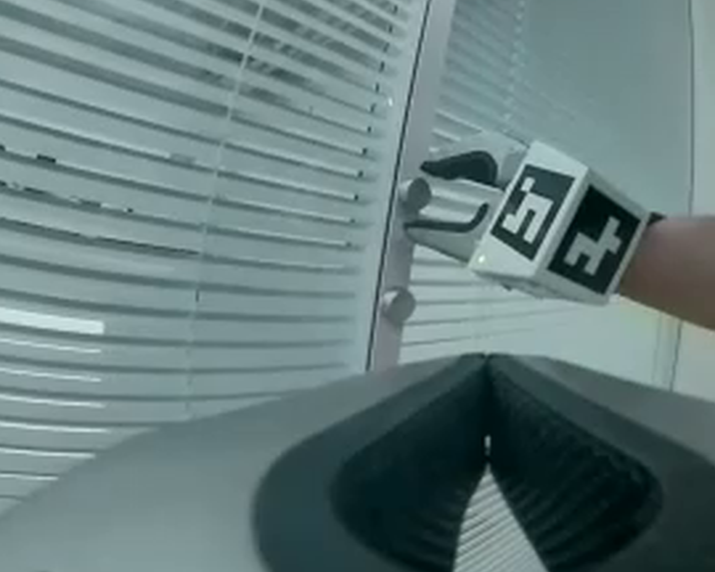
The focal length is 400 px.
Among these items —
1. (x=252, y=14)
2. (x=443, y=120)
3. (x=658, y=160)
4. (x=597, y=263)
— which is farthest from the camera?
(x=658, y=160)

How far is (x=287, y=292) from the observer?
1.204 feet

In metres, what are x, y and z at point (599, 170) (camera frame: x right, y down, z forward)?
(0.379, -0.170, 0.534)

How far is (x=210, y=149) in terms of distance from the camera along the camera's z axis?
31.0 cm

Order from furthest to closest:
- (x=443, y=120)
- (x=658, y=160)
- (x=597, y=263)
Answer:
(x=658, y=160) → (x=443, y=120) → (x=597, y=263)

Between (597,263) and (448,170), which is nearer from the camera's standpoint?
(597,263)

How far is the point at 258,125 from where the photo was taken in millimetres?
321

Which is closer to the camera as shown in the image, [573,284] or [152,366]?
[573,284]

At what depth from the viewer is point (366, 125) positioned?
35.6 centimetres

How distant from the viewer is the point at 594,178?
0.559 ft

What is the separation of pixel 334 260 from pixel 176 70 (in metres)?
0.206

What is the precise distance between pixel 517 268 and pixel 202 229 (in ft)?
0.791

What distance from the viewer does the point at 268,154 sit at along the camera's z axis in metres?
0.331

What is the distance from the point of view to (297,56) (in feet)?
1.040

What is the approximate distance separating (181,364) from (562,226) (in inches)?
11.87

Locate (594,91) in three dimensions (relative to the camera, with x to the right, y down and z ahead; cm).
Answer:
(36.4, -29.7, 49.6)

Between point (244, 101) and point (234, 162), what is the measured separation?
0.163 feet

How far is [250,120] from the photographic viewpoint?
317 millimetres

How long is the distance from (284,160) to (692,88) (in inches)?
40.65

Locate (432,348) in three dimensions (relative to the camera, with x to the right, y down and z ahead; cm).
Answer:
(8.0, 7.0, 44.7)

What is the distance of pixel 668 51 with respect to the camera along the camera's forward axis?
0.606m

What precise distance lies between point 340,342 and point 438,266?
4.99 inches

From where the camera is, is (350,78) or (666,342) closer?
(350,78)
